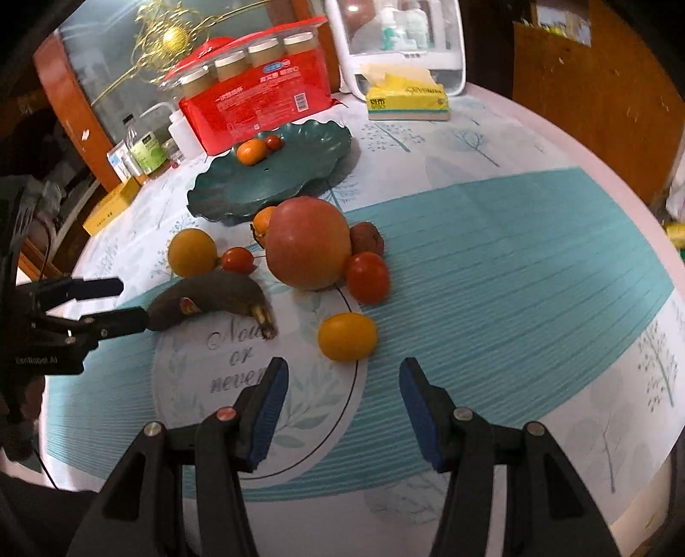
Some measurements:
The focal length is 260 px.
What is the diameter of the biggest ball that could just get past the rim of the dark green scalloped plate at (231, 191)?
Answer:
About 0.222 metres
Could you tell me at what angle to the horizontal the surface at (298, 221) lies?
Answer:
About 18°
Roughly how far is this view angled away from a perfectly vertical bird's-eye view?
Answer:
About 36°
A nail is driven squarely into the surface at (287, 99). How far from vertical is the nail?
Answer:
About 82°
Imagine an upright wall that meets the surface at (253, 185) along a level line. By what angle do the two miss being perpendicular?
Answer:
About 0°
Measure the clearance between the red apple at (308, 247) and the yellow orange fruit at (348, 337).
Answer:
About 0.027 metres
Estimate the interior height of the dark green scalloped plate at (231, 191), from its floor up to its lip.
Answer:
About 0.020 metres
